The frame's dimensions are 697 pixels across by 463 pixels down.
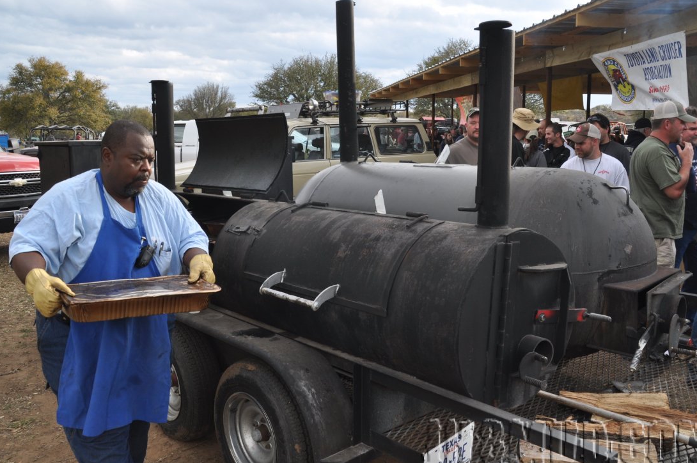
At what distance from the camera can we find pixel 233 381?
3.11 m

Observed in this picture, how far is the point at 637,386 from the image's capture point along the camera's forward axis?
10.1ft

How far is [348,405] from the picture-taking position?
109 inches

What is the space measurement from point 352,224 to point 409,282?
2.06 ft

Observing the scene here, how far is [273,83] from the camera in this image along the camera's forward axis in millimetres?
39631

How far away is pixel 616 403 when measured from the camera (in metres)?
2.71

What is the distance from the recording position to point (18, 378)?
498 cm

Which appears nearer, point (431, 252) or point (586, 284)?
point (431, 252)

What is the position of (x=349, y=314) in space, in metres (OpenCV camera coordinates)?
(0.00, 0.39, 2.73)

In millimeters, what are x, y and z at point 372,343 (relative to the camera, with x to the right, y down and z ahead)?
(108, 505, 2661)

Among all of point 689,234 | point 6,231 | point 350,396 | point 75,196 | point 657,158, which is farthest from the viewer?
point 6,231

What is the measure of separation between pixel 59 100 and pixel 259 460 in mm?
42005

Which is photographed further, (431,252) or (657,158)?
(657,158)

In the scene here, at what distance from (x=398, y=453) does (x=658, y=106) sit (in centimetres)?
364

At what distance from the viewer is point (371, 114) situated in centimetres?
1166

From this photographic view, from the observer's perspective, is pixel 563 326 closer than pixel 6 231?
Yes

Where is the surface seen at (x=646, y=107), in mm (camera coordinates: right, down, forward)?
(3820, -1596, 7523)

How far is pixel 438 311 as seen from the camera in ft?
7.71

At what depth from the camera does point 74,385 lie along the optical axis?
2545 mm

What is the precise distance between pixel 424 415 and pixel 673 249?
3.03 m

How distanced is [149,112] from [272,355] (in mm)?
60711

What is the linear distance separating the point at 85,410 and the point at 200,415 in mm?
1134

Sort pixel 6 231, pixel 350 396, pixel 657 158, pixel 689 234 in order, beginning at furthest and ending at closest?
pixel 6 231
pixel 689 234
pixel 657 158
pixel 350 396
